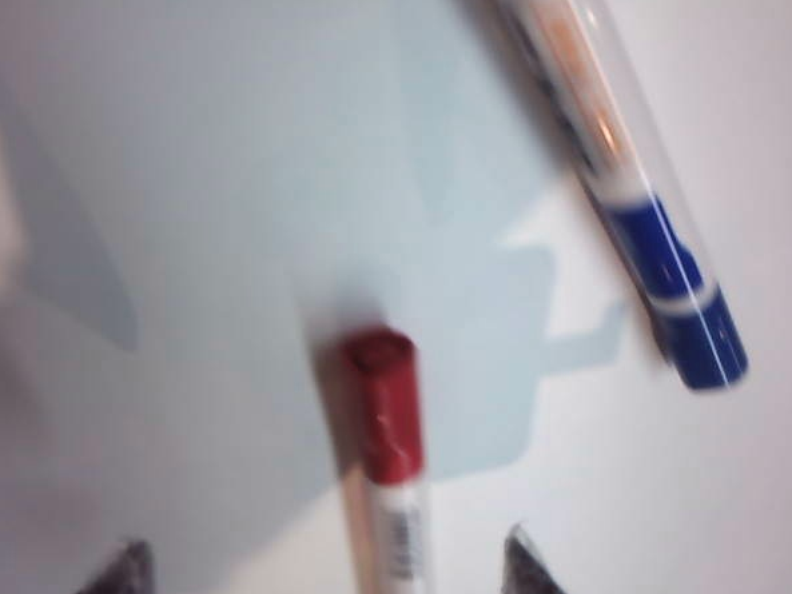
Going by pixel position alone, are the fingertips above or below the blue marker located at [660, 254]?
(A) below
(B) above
A
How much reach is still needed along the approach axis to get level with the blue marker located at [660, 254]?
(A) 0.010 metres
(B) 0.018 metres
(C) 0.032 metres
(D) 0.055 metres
D
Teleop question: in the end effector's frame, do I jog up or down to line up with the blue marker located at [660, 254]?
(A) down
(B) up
B
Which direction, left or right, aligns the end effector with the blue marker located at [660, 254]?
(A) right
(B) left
A
